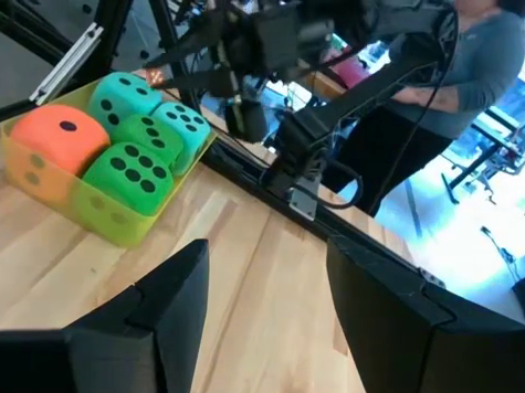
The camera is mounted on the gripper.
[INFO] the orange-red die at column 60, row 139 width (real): 8.0 centimetres
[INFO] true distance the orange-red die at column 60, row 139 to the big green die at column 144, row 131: 10.5 centimetres
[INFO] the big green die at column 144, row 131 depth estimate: 44.5 centimetres
